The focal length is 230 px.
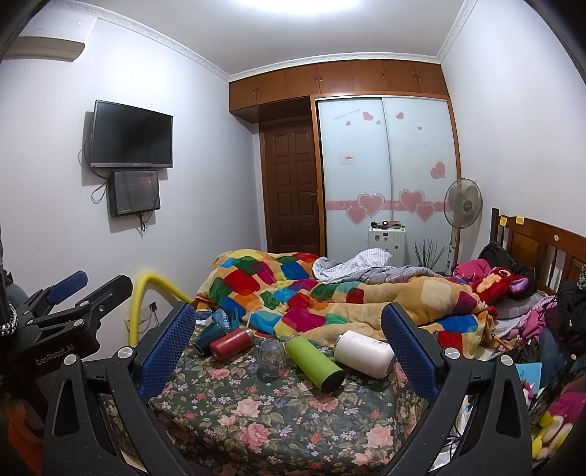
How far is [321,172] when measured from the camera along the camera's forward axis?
89.71 inches

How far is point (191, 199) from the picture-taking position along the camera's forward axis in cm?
191.9

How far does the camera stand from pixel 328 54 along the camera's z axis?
6.108ft

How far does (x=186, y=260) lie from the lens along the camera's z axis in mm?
1861

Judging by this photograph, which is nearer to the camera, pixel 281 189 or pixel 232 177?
pixel 232 177

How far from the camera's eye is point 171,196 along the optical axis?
1.671 metres

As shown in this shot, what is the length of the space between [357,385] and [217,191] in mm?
2266

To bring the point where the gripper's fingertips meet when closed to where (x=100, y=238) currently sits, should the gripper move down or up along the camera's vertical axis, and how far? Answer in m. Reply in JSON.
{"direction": "up", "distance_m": 0.059}

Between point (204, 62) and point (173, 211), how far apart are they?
1.710 metres

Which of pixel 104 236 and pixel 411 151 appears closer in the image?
pixel 104 236

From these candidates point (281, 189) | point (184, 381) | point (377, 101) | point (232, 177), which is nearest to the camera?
point (184, 381)

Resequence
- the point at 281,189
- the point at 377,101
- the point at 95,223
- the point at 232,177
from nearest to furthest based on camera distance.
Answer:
1. the point at 95,223
2. the point at 377,101
3. the point at 232,177
4. the point at 281,189

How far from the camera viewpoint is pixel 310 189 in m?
2.972

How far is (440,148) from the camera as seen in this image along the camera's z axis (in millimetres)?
1811

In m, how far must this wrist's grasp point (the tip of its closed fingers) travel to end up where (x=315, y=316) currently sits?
0.804

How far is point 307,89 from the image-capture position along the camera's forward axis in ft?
6.889

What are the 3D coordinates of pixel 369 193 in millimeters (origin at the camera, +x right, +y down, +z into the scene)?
(866, -503, 2195)

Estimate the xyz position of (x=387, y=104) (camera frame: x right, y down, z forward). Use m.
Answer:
(1.069, -1.446, 1.894)

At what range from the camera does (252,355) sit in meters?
0.566

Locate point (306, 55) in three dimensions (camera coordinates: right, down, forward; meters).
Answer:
(0.232, -2.104, 1.898)

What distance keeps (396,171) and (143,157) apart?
2261 millimetres

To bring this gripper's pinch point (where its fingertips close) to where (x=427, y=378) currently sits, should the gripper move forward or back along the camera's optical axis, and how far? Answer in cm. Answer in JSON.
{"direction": "back", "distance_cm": 6.6}

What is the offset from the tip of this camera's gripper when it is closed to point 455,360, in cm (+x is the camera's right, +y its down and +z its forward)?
(6.5, 1.0, -6.9)

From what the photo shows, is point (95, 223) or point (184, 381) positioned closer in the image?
point (184, 381)

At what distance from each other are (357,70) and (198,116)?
1.775 meters

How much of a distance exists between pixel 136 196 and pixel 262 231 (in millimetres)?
2207

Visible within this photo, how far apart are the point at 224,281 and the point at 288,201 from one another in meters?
2.211
